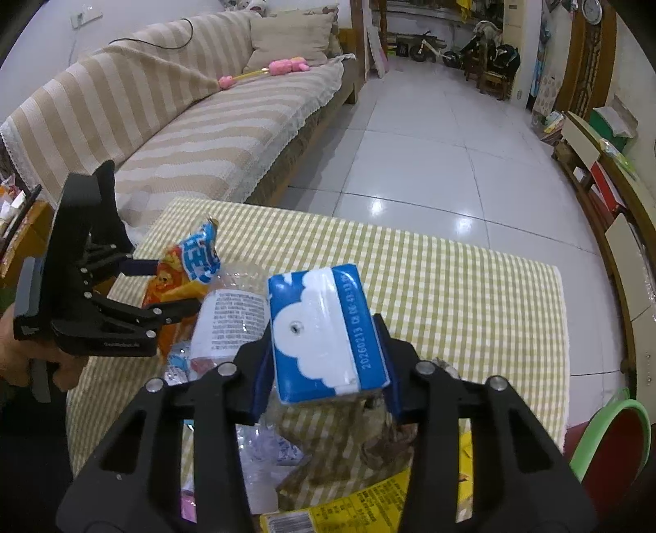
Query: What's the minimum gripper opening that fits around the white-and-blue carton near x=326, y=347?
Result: Somewhere near 3.6 cm.
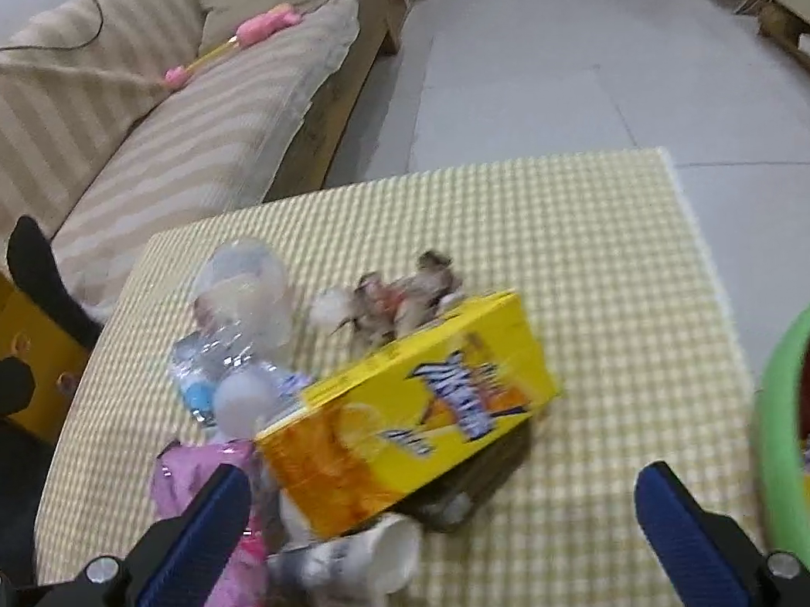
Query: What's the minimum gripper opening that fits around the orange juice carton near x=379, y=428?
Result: Somewhere near 5.9 cm.
